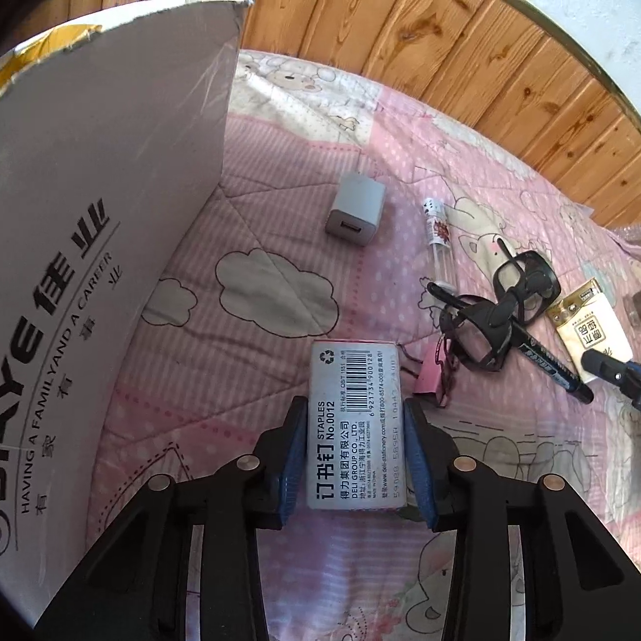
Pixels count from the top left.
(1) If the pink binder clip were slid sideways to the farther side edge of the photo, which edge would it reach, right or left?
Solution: Left
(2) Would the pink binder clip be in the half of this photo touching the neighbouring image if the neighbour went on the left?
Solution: No
